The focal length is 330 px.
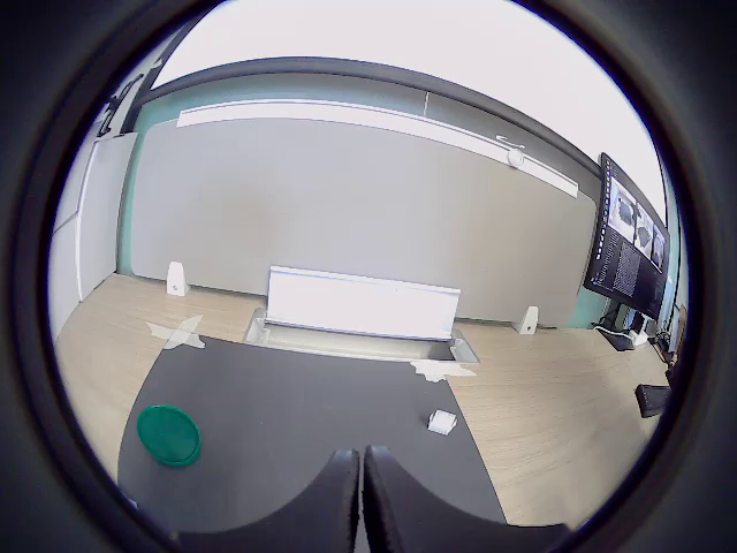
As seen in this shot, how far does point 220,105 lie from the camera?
38.3 centimetres

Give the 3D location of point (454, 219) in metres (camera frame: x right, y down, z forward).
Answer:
(0.134, -0.108, 0.512)

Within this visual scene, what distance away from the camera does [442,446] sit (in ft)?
0.978

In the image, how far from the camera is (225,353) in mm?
382

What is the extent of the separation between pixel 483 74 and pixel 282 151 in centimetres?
39.0

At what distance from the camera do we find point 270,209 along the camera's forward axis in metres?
0.473

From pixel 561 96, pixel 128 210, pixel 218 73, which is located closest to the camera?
pixel 218 73

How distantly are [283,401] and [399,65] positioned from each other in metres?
0.522

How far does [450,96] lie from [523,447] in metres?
0.531

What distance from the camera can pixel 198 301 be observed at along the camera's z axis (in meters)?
0.490

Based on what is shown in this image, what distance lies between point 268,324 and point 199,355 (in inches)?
6.33

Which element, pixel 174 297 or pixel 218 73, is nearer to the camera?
pixel 218 73

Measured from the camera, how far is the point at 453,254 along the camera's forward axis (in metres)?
0.535

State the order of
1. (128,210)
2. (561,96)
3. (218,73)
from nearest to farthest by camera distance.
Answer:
(218,73) < (561,96) < (128,210)

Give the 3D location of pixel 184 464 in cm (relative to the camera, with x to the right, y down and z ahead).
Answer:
(-17.4, 16.7, 18.7)

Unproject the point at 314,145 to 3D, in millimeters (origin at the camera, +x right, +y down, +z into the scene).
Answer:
(-85, -210, 443)

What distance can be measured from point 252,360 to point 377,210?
0.287 m

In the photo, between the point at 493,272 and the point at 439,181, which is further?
the point at 493,272

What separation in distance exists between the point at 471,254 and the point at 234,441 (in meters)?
0.468

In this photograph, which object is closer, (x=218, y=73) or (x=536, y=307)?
(x=218, y=73)

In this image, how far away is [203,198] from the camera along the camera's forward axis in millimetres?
448

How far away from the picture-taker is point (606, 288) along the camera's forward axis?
575 millimetres

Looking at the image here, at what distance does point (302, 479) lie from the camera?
229 mm
